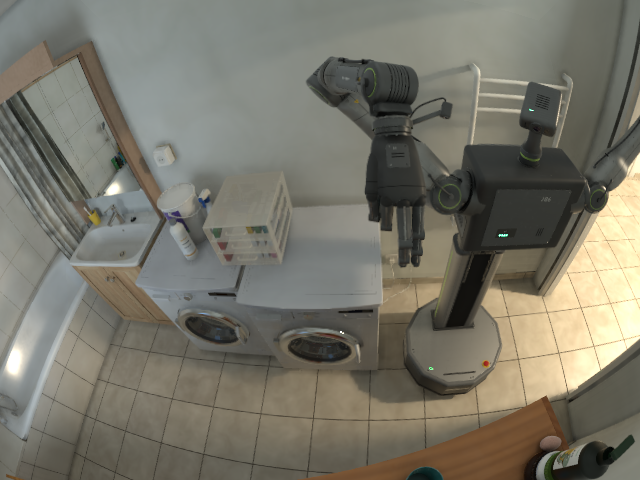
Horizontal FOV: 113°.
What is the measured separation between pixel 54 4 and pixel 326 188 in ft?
5.986

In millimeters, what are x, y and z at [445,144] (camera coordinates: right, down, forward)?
(609, -464, 1448)

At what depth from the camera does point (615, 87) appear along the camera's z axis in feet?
3.187

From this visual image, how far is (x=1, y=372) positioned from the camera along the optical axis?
1.527m

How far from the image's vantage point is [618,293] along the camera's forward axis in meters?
1.830

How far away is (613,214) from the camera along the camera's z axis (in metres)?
2.376

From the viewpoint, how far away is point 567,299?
192.9 cm

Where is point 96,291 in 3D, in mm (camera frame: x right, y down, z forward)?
(-1656, 382, 1988)

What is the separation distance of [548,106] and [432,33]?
69.3 cm

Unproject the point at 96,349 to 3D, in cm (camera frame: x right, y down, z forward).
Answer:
(-179.6, 88.0, 207.2)

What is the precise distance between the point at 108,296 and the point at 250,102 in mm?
1759

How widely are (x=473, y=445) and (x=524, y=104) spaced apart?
2.647 feet

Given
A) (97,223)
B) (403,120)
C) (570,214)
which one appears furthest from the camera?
(97,223)

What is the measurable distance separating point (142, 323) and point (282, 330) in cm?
152.8

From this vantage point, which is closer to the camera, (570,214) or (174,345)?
(570,214)

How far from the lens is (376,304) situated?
1260 millimetres

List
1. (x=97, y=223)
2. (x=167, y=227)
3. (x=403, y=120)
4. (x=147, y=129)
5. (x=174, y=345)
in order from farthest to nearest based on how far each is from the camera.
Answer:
(x=174, y=345) > (x=97, y=223) > (x=167, y=227) > (x=147, y=129) > (x=403, y=120)

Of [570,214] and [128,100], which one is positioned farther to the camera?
[128,100]

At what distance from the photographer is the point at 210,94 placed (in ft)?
4.443

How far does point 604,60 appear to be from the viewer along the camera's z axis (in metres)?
0.937

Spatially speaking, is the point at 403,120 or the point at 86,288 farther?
the point at 86,288

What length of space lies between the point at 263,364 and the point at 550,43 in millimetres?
2408

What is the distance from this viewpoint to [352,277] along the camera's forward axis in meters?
1.364
